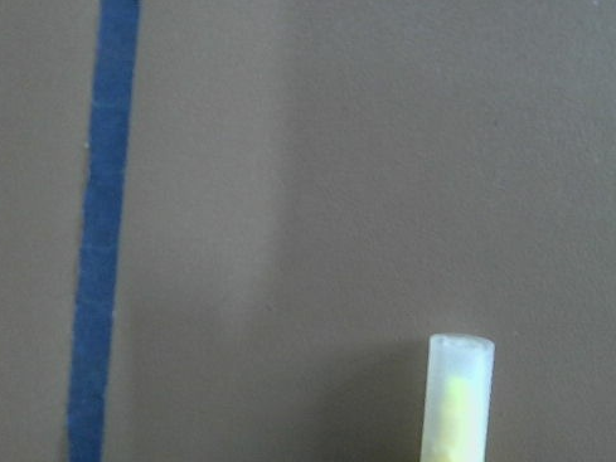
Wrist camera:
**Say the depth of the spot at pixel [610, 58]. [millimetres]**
141 mm

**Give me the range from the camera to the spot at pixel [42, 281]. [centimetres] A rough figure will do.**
15 cm

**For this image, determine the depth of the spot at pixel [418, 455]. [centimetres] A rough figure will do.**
15 cm

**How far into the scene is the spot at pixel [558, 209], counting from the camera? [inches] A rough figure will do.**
6 in

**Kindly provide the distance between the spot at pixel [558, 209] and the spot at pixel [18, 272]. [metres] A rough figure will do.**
0.14 m

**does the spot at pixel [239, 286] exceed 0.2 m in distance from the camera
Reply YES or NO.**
NO

